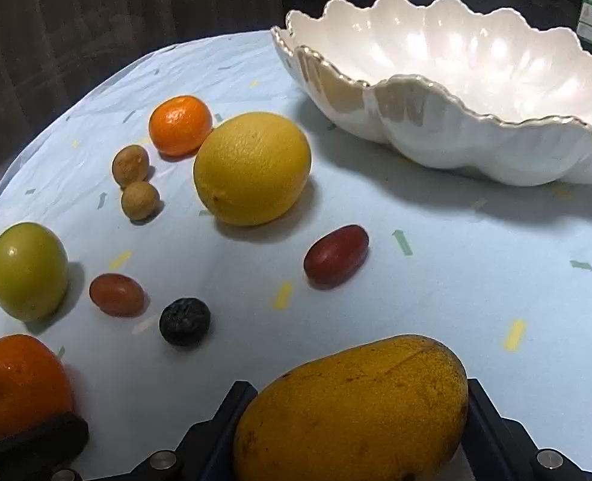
Pixel column 304, row 16 or pixel column 88, row 214, farther from camera?
(A) pixel column 304, row 16
(B) pixel column 88, row 214
A
In this picture, how far from the camera is pixel column 396, row 132?
(A) 26.6 centimeters
(B) 16.3 centimeters
B
Of pixel column 118, row 61 and pixel column 591, row 148, which has the smaller depth?
(A) pixel column 118, row 61
(B) pixel column 591, row 148
B
How far does the camera sit from pixel column 537, row 24?
(A) 69.1 centimeters
(B) 35.1 centimeters
B
Where along the depth axis is pixel column 225, row 338, counting from the camera?
(A) 7.2 centimeters
(B) 14.2 centimeters
B
How far off is pixel column 537, row 24 from pixel column 88, row 214?
(A) 94.3 centimeters
(B) 53.5 centimeters
B
